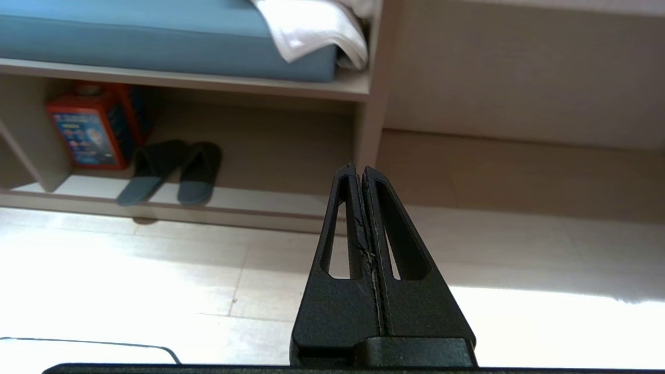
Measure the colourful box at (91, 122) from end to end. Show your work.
Physical size ≈ 20.4 cm
Edges: (78, 95), (113, 168)
Size in the image = √((113 − 78)² + (168 − 95)²) = 81 px
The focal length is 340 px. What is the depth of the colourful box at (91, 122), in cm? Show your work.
Depth = focal length × physical size ÷ size in the image = 340 × 20.4 ÷ 81 = 85.6 cm
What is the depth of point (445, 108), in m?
1.194
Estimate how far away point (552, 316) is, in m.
0.787
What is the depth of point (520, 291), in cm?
82.9
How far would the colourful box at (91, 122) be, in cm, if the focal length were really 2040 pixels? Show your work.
Depth = focal length × physical size ÷ size in the image = 2040 × 20.4 ÷ 81 = 513.8 cm
